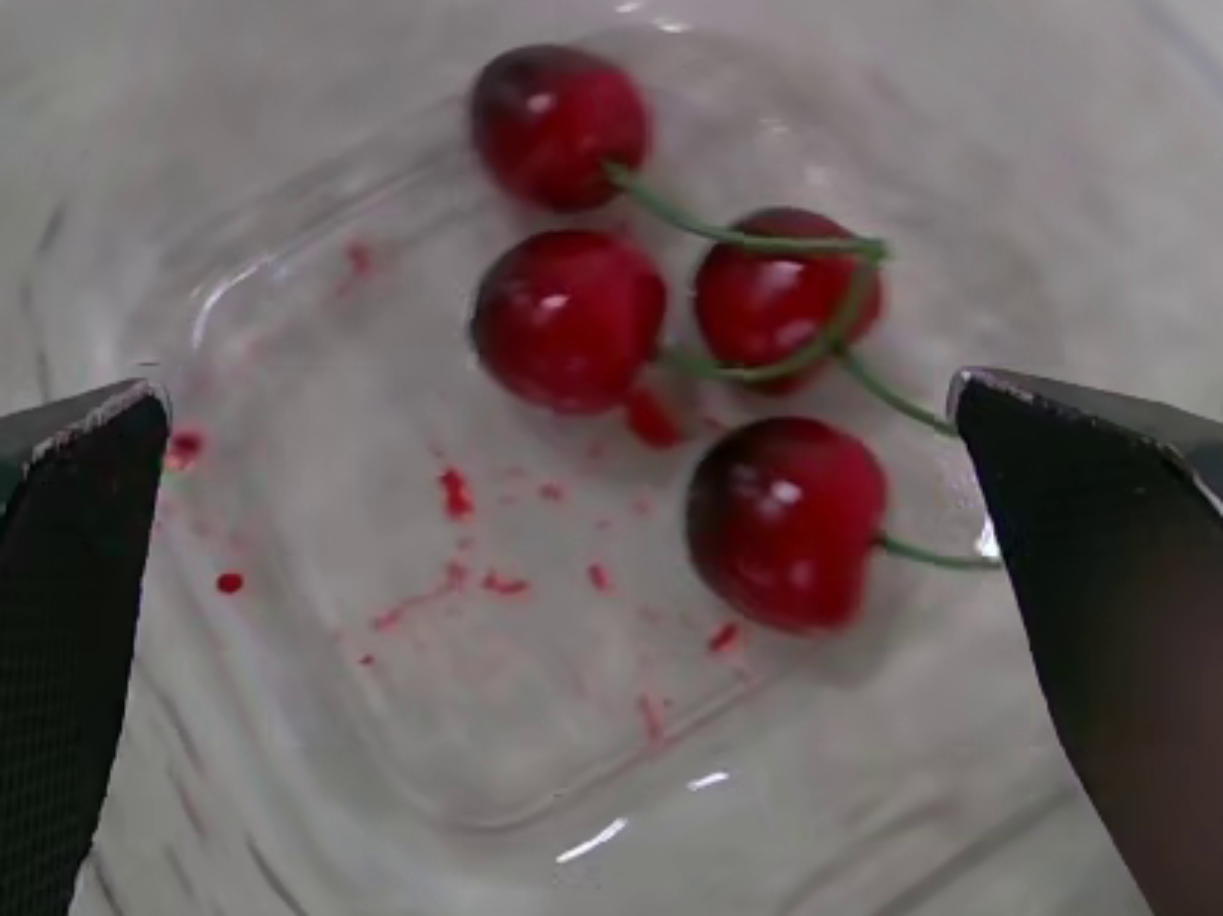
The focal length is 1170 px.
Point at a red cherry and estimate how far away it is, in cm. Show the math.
Position in the image: (554, 111)
Edges: (471, 129), (650, 129)
Size in pixels = 650 − 471 = 179 px
Real size ≈ 2.9 cm
Distance from the camera = focal length × real size ÷ size in pixels = 1170 × 2.9 ÷ 179 = 19.0 cm
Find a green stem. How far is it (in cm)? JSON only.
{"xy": [858, 370], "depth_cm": 19.1}
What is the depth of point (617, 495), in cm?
19.0
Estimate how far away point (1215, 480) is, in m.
0.070
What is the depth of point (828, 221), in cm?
18.6
